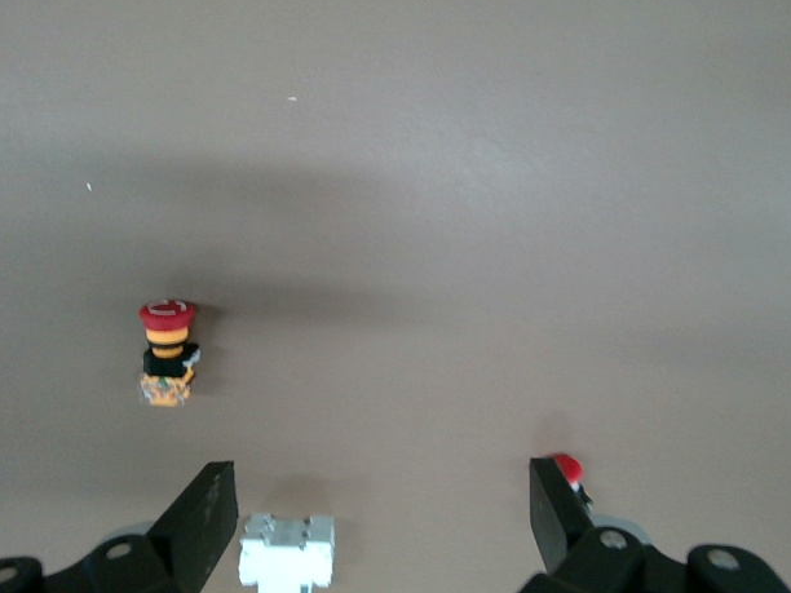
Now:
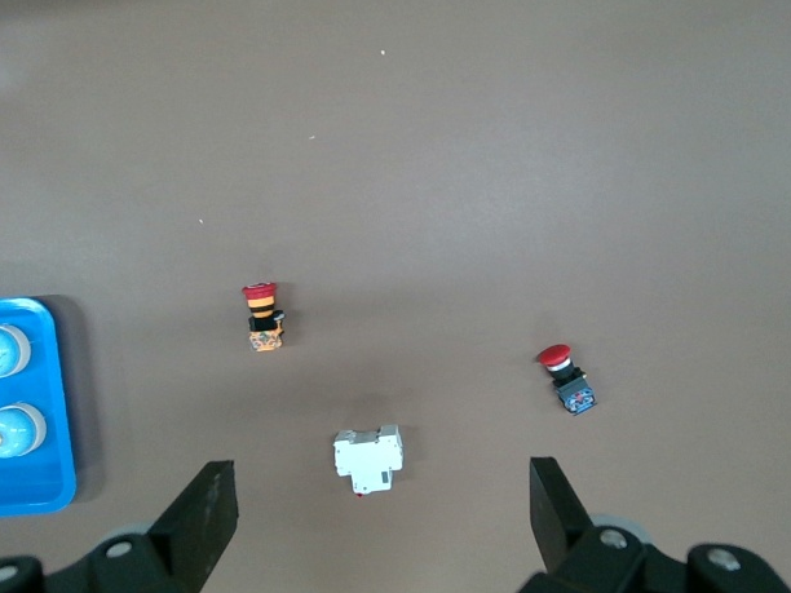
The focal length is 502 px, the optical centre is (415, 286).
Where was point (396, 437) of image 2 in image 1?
[329, 542]
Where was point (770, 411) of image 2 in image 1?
[779, 564]
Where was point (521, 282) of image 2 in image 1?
[540, 368]
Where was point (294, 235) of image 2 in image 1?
[235, 240]
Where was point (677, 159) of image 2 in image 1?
[776, 252]
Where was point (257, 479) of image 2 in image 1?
hidden
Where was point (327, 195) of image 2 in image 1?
[298, 193]
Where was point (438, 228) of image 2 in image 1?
[449, 274]
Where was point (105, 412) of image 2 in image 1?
out of view
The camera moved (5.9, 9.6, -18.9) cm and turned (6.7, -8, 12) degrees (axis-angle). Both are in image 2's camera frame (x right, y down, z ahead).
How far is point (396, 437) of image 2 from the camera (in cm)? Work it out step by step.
In image 1: (329, 542)
Lens distortion: small
With the camera's turn undone = (329, 542) rotated by (-6.7, 8, -12) degrees = (461, 625)
Parallax in y = 625 − 437 = 188 px
Pixels from centre = 625 − 286 = 339 px
Depth = (focal length × move down − pixels from centre × move ahead) ÷ parallax = (502 × 9.6 − 339 × (-18.9)) ÷ 188 = (4819.2 − (-6407.1)) ÷ 188 = 11226.3 ÷ 188 = 59.7 cm
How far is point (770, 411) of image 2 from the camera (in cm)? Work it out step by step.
In image 1: (779, 564)
Lens distortion: small
With the camera's turn undone = (779, 564) rotated by (-6.7, 8, -12) degrees = (1004, 582)
Parallax in x = 1004 − 770 = 234 px
Pixels from centre = 1004 − 415 = 589 px
Depth = (focal length × move right − pixels from centre × move ahead) ÷ parallax = (502 × 5.9 − 589 × (-18.9)) ÷ 234 = (2961.8 − (-11132.1)) ÷ 234 = 14093.9 ÷ 234 = 60.2 cm
